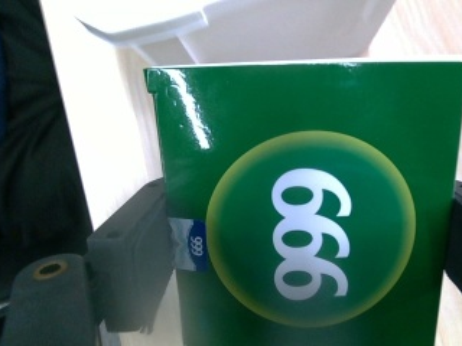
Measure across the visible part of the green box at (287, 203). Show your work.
Physical span ≈ 7.3 cm
Opposite edges: (168, 205), (451, 202)
Span in pixels = sqrt((451 - 168)^2 + (205 - 202)^2) = 283 px
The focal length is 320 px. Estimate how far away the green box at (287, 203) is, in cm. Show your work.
Distance = focal length * physical span / span in pixels = 320 * 7.3 / 283 = 8.3 cm
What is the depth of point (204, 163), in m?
0.080
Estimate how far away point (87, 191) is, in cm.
25.0
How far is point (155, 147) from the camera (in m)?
0.252
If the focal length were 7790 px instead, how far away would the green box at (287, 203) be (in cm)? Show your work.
Distance = focal length * physical span / span in pixels = 7790 * 7.3 / 283 = 200.9 cm
